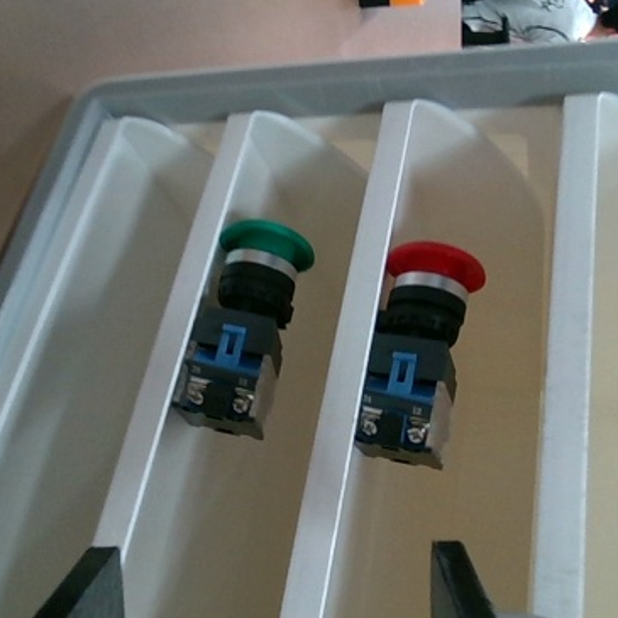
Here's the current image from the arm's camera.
* **tip-to-white divided drawer tray at (x=451, y=75) offset:** Right by 58mm; up by 144mm; forward by 86mm.
* **gripper-frame offset to the red-capped button at (x=425, y=356):** Right by 44mm; up by 46mm; forward by 52mm.
